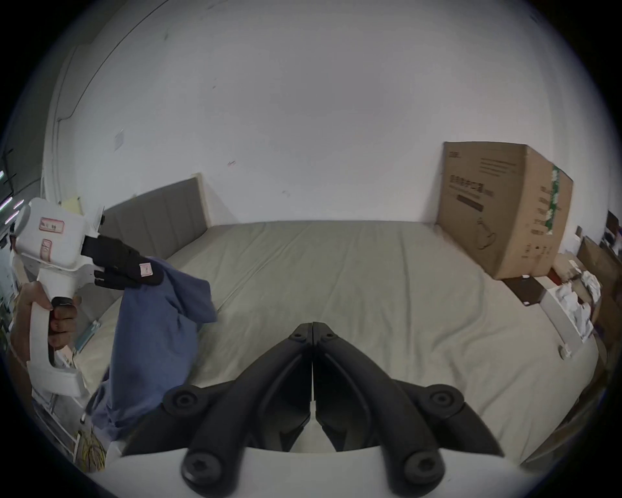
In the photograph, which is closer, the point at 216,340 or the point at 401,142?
the point at 216,340

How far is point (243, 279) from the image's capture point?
0.579 meters

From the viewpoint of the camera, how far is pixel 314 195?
1.008 metres

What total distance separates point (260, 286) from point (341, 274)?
256mm

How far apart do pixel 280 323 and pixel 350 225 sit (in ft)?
2.214

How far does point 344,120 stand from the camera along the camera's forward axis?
0.797 metres

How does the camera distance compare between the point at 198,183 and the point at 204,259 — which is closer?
the point at 204,259

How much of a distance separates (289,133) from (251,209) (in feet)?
1.673

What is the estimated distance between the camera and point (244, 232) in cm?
97.2

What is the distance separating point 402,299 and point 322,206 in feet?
2.361

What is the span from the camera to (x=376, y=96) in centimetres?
70.4

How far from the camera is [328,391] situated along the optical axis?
0.074 metres

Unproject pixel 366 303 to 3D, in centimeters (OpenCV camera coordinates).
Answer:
(14.4, 14.1, 45.0)

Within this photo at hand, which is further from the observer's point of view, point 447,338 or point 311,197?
point 311,197

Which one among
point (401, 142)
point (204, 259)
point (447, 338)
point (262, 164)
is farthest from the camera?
point (262, 164)

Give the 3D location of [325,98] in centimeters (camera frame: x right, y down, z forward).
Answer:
(7.4, -78.5, 75.1)

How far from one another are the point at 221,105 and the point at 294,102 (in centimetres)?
46.5

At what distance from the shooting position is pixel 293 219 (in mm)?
1086

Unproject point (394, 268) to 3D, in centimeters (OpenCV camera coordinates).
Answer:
(27.9, 6.5, 57.6)

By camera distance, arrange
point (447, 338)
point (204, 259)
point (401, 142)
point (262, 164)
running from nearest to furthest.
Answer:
1. point (447, 338)
2. point (204, 259)
3. point (401, 142)
4. point (262, 164)

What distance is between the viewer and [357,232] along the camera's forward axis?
860 mm

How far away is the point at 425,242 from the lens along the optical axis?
2.391ft

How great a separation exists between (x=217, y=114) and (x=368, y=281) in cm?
122.1
